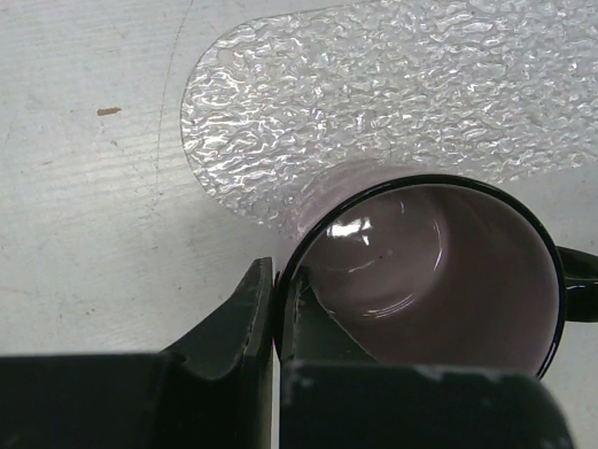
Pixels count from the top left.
the spot at x=41, y=221 compared to the spot at x=241, y=307, nearer: The spot at x=241, y=307.
closer to viewer the spot at x=217, y=318 vs the spot at x=206, y=160: The spot at x=217, y=318.
sensor-to-spot at x=121, y=33 distance: 23.6cm.
the spot at x=121, y=33–the spot at x=206, y=160 distance: 7.9cm.
camera depth of the spot at x=378, y=45: 25.5cm.
the spot at x=215, y=129 z-depth: 24.7cm.
